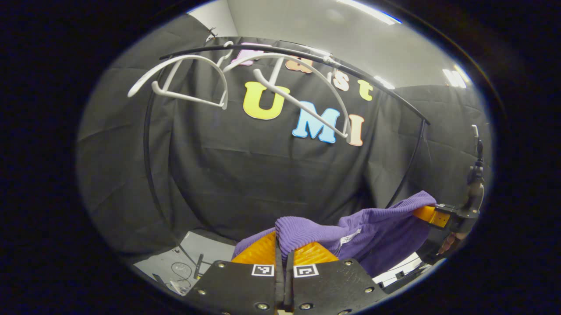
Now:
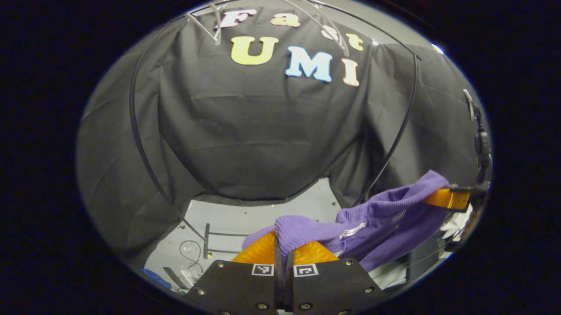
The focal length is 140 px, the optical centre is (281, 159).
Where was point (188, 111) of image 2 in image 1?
[198, 158]
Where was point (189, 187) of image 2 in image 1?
[189, 221]
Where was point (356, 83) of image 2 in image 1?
[360, 142]
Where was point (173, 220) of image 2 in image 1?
[170, 244]
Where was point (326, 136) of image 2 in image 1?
[323, 195]
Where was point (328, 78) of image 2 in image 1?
[333, 140]
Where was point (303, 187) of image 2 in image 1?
hidden
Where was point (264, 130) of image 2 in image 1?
[266, 187]
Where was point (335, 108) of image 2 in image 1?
[335, 169]
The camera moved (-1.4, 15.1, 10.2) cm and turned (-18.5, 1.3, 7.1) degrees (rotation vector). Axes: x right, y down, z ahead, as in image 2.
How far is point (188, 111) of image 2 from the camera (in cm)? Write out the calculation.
In image 1: (198, 158)
Lens distortion: too large to triangulate
Estimated depth: about 74.7 cm
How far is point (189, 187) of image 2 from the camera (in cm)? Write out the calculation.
In image 1: (189, 221)
Lens distortion: too large to triangulate
Estimated depth: about 98.7 cm
